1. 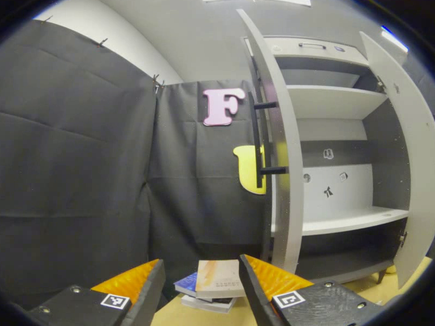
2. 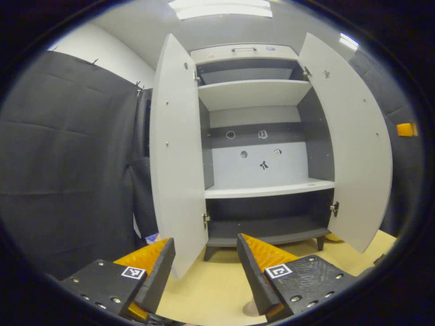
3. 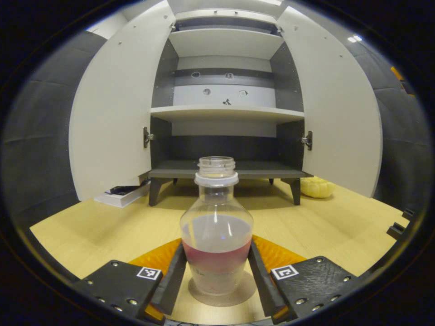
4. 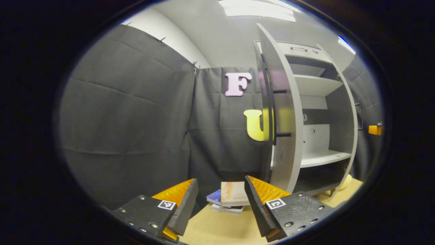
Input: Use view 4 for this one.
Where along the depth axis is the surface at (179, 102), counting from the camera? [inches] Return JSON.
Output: {"answer_in": 36.9}
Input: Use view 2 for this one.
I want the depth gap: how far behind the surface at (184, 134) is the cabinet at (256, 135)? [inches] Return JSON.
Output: {"answer_in": 15.2}
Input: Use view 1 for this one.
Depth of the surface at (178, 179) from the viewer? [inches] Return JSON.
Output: {"answer_in": 39.4}
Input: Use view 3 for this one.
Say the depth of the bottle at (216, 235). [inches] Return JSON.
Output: {"answer_in": 3.7}
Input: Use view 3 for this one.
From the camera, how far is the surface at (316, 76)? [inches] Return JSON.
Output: {"answer_in": 10.5}
